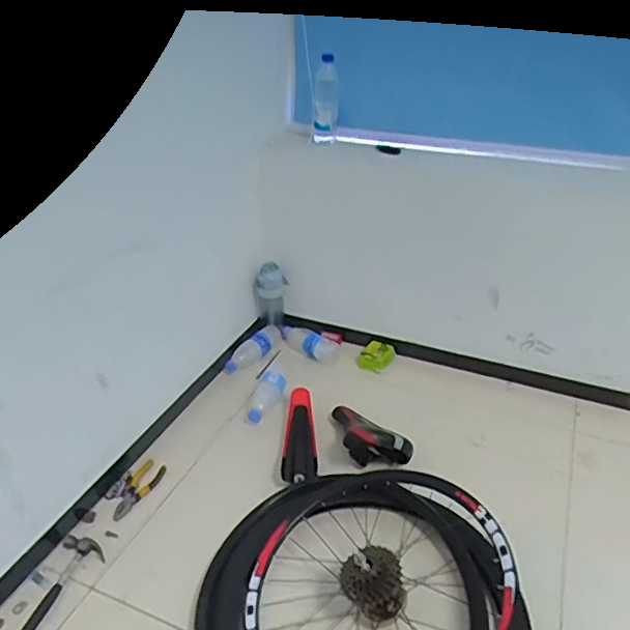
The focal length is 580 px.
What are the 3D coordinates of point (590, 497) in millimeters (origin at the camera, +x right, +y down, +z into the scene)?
(552, 367, 1157)

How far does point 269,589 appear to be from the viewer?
103.7cm

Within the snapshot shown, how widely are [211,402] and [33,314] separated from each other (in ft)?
1.952

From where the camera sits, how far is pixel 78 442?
1115mm

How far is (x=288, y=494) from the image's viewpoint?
3.954ft

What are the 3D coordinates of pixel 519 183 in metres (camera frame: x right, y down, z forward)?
(0.440, -0.282, 1.240)

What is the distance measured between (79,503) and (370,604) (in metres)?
0.625

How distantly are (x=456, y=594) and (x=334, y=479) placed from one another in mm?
344

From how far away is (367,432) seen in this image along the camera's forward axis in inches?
47.50

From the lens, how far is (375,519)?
1177mm

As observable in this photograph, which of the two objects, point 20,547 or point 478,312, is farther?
point 478,312

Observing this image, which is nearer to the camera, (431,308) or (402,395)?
(402,395)

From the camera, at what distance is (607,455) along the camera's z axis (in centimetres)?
134.7

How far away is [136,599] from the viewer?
1.029 meters

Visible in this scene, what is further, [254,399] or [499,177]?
[254,399]

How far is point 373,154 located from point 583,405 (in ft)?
2.757

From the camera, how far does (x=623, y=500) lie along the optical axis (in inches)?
45.84

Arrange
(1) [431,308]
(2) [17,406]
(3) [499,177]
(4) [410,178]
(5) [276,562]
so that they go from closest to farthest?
(2) [17,406]
(5) [276,562]
(3) [499,177]
(4) [410,178]
(1) [431,308]

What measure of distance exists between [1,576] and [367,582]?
639mm

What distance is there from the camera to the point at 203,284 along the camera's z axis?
1492 mm

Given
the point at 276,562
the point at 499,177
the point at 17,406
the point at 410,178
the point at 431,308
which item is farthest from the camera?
the point at 431,308

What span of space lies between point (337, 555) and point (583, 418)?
77.5 centimetres

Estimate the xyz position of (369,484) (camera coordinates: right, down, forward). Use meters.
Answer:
(0.109, 0.340, 1.156)
